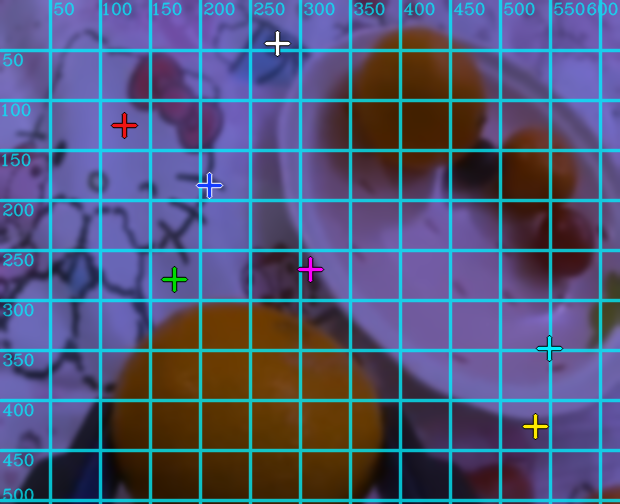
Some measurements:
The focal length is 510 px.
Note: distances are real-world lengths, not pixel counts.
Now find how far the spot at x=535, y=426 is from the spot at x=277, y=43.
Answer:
0.210 m.
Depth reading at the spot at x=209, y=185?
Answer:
0.184 m.
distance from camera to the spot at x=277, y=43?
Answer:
0.235 m.
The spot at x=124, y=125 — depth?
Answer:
0.177 m.
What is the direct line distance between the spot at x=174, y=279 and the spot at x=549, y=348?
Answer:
0.161 m.
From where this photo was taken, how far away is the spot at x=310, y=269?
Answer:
0.192 m.
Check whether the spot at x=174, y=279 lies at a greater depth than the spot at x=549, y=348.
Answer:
Nope.
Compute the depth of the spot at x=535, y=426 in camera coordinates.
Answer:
0.194 m.
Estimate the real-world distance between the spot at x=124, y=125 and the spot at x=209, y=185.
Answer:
0.040 m.
